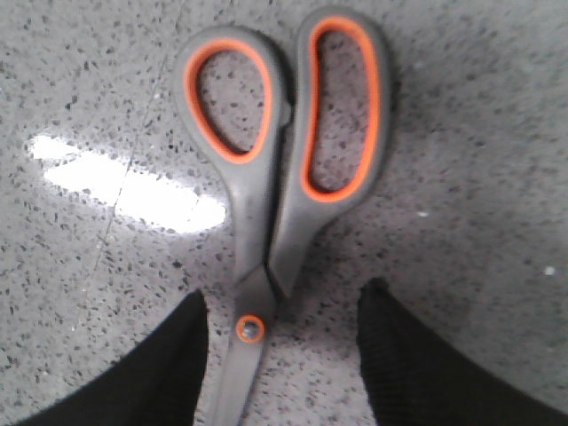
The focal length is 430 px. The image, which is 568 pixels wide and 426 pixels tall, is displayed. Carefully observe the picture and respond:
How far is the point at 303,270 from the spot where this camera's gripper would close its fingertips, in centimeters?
5.0

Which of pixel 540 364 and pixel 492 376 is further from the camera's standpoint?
pixel 540 364

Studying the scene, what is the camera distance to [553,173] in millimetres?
162

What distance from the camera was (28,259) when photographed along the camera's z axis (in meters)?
0.17

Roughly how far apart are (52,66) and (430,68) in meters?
0.14

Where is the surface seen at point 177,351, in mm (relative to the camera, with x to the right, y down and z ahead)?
(-22, 29, 86)

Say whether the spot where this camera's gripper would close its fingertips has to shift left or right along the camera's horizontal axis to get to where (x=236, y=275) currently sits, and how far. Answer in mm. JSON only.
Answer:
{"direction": "left", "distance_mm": 20}

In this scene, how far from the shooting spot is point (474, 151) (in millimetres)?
161

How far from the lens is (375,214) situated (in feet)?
0.54

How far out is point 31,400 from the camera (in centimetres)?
17.2

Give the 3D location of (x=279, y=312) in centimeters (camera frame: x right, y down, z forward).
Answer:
(-0.3, 4.2, 16.8)

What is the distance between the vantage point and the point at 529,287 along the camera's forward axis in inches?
6.58

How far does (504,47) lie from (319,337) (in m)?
0.13

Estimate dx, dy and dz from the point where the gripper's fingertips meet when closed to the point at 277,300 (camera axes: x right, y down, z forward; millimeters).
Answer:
(-4, 5, 47)

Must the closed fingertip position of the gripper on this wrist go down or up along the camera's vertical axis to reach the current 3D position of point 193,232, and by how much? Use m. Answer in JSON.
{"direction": "up", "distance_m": 0.021}

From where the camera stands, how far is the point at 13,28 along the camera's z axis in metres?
0.16

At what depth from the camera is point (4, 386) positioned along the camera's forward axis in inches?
6.75

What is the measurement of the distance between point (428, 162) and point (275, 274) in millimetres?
70

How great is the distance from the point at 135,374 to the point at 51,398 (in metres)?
0.13

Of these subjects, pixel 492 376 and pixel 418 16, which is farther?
pixel 418 16

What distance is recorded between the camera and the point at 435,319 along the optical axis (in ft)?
0.55

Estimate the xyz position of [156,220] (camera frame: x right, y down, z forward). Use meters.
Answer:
(-0.049, 0.006, 0.163)

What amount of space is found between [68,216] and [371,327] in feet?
0.39

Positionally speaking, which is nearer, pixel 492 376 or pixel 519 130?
pixel 492 376

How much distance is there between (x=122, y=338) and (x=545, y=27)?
194mm
